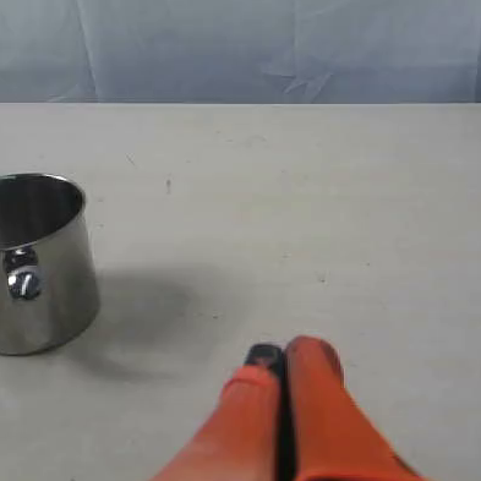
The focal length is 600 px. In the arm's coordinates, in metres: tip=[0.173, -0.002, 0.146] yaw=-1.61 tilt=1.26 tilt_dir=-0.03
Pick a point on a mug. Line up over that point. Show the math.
Mug: pixel (14, 263)
Spot straight below the gripper: below the picture
Offset right in the picture ≈ -0.142 m
Offset up in the picture ≈ 0.162 m
Picture right, in the arm's axes = (cos(yaw), sin(yaw)) = (cos(-1.61), sin(-1.61)) = (-0.039, -0.999)
Picture up, in the arm's axes = (-sin(yaw), cos(yaw)) = (0.999, -0.039)
Move = offset right · picture right + offset up · picture up = -0.142 · (-0.039, -0.999) + 0.162 · (0.999, -0.039) = (0.167, 0.136) m
Target = tip + move = (0.173, -0.002) + (0.167, 0.136) = (0.340, 0.134) m
Length of the move = √(0.167² + 0.136²) = 0.215 m
Lined up before the move (within 0.02 m)? 0.215 ≥ 0.02, so no
